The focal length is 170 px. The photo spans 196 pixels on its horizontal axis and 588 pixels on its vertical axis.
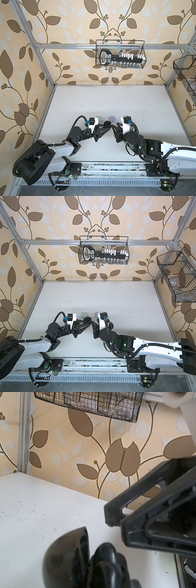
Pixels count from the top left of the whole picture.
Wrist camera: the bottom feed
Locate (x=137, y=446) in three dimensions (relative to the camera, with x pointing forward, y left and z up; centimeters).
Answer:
(69.7, -16.4, 16.7)

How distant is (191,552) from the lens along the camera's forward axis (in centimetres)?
10.2

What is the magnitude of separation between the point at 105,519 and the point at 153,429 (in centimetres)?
61.6

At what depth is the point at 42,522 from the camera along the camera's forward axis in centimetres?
49.7

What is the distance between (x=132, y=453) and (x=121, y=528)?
2.121 ft

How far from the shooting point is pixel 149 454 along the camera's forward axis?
0.690 m

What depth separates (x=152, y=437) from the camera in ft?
2.198

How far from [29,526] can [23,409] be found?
54.7cm

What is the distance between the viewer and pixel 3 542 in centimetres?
40.0

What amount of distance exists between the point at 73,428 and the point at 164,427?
385mm

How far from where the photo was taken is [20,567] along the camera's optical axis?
0.348 metres

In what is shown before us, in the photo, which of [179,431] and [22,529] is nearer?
[22,529]

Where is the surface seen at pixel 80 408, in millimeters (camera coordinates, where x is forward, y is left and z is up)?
(632, 61, 278)

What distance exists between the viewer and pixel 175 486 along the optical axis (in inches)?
3.97

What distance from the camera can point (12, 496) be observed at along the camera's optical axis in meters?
0.600

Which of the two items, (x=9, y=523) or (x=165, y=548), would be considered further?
(x=9, y=523)

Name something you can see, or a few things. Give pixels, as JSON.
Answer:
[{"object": "black charging case", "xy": [62, 569]}]

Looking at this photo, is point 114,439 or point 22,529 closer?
point 22,529
